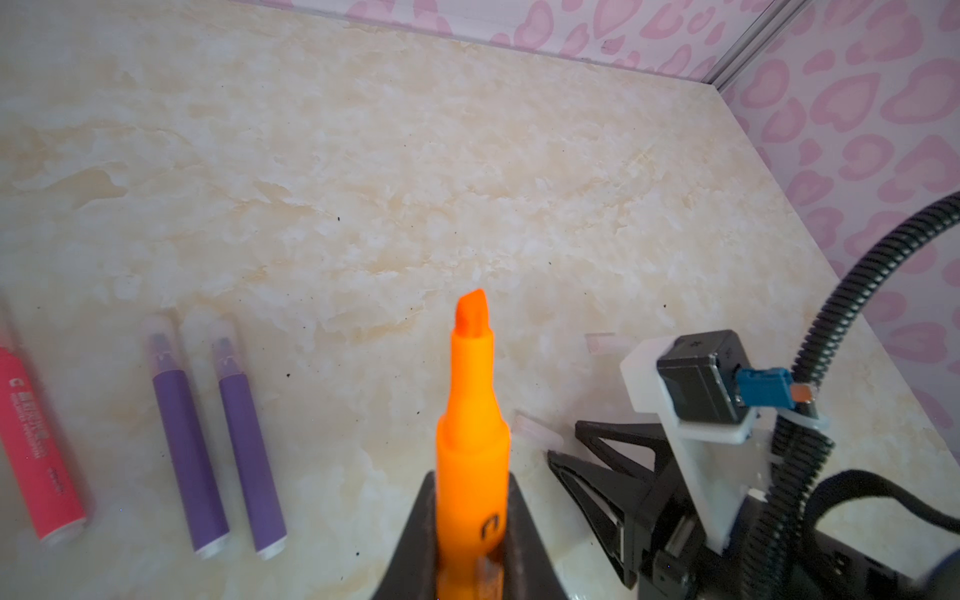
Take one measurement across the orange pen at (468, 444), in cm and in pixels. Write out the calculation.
Physical span ≈ 1.4 cm
Edges: (436, 444), (509, 445)
Span in the image = sqrt((509 - 436)^2 + (445 - 444)^2) = 73 px
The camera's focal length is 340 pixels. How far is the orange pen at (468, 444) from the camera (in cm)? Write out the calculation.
Depth = focal length * physical span / span in the image = 340 * 1.4 / 73 = 6.5 cm
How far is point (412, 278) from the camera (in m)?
0.283
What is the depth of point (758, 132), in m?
0.609
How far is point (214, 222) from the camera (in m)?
0.251
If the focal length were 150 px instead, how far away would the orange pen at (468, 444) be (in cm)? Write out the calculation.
Depth = focal length * physical span / span in the image = 150 * 1.4 / 73 = 2.9 cm
